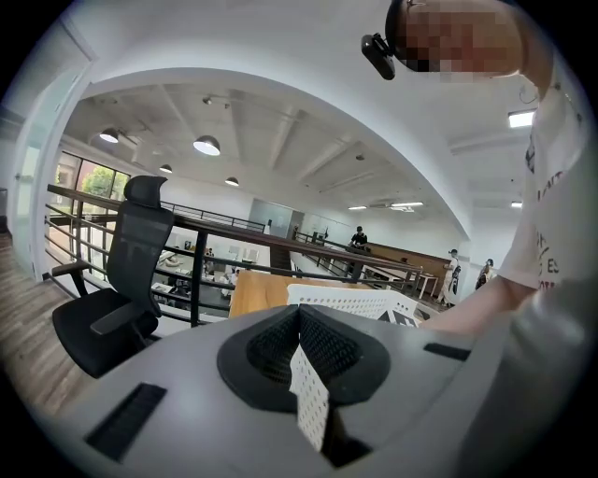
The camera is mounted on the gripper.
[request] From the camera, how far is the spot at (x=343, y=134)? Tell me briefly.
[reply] 2.93 m or so.
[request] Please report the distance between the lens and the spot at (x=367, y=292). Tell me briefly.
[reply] Roughly 0.33 m.
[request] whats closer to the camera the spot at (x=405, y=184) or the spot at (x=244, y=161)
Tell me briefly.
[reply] It's the spot at (x=405, y=184).
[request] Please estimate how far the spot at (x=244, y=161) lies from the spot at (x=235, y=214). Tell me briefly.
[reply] Close to 2.43 m.
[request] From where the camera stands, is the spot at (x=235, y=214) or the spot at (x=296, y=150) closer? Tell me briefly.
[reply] I'd say the spot at (x=296, y=150).
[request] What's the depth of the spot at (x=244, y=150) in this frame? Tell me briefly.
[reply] I'd say 4.72 m.
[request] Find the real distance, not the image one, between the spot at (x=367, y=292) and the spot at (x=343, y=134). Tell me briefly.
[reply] I get 3.86 m.
